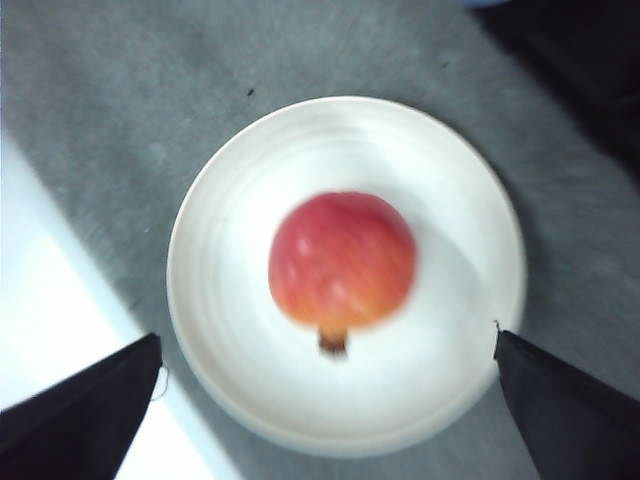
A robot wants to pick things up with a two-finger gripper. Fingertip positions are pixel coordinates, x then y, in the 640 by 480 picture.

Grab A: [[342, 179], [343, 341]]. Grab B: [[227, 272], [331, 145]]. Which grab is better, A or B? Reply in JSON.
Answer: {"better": "A", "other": "slips"}

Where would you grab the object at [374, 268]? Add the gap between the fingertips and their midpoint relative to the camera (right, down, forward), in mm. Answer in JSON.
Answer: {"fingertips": [[337, 176], [349, 346]], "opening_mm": 90, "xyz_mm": [8, 12, 238]}

